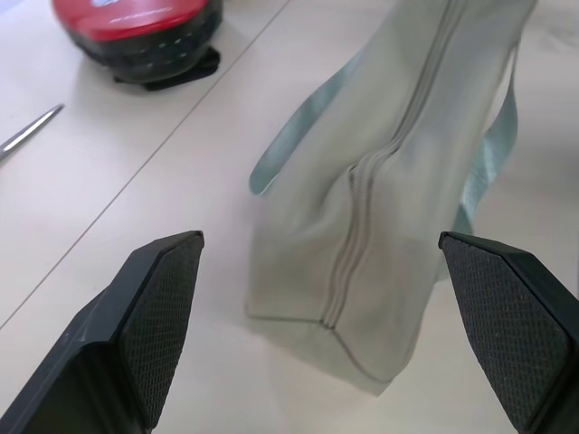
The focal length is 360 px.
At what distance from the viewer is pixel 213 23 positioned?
407 mm

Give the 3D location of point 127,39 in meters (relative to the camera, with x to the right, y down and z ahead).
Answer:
(-0.160, -0.178, 0.348)

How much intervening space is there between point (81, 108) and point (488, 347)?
1.505 ft

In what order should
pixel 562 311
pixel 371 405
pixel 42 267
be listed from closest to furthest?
1. pixel 562 311
2. pixel 371 405
3. pixel 42 267

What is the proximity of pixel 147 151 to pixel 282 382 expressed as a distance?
260mm

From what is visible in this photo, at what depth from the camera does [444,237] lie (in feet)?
0.34

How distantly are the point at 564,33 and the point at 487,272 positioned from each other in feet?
1.61

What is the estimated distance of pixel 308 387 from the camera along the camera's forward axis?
0.22m

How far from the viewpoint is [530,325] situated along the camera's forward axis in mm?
66

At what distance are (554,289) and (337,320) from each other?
115 mm

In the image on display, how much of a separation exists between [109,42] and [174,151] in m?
0.13

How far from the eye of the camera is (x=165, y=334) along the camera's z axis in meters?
0.07

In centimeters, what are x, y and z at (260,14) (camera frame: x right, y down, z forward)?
(-4.0, -28.3, 48.7)

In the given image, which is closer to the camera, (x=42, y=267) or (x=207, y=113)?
(x=42, y=267)

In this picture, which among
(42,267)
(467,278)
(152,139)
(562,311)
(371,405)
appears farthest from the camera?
(152,139)

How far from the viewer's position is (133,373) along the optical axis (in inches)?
2.42

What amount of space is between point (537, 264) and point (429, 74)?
0.13 meters

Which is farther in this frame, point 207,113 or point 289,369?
point 207,113

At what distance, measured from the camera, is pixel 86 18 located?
1.233ft

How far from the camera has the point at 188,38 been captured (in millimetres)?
369

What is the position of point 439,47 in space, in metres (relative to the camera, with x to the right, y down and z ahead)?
(0.074, -0.085, 0.174)

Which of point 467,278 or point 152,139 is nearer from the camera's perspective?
point 467,278

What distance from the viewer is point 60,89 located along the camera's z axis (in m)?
0.43
